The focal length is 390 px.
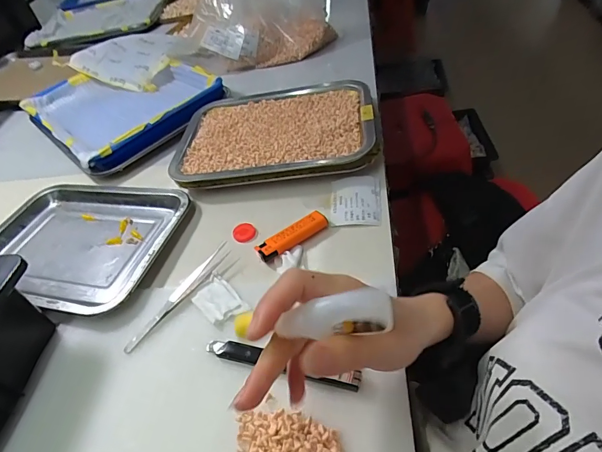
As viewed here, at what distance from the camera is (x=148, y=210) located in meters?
0.489

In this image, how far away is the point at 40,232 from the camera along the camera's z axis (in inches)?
19.59

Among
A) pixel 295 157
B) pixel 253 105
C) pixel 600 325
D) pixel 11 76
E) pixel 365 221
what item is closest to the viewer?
pixel 600 325

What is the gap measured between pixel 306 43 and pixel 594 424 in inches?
26.71

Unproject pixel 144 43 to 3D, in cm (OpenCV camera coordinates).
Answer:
(-31.1, -36.2, 76.6)

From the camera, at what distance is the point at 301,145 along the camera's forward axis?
0.477m

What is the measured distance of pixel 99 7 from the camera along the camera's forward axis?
3.498 feet

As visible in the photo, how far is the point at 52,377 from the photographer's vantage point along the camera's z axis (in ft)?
1.158

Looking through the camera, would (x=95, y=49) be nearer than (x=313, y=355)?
No

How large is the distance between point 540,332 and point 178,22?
3.311 feet

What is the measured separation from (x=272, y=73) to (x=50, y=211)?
0.436m

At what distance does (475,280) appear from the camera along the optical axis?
354 millimetres

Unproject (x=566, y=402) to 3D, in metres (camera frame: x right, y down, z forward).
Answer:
(0.129, 0.086, 0.190)

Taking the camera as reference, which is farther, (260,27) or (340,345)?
(260,27)

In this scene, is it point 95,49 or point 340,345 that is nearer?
point 340,345

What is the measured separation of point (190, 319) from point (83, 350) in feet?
0.349

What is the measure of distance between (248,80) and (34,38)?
2.214 feet

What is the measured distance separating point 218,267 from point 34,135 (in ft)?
1.662

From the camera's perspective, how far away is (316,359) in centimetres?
20.3

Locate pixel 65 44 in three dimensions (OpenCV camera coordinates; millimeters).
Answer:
(-568, -437, 928)

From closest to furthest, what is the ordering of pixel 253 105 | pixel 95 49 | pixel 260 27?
pixel 253 105
pixel 260 27
pixel 95 49

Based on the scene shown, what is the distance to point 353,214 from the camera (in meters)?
0.419

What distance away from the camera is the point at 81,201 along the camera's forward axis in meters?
0.529
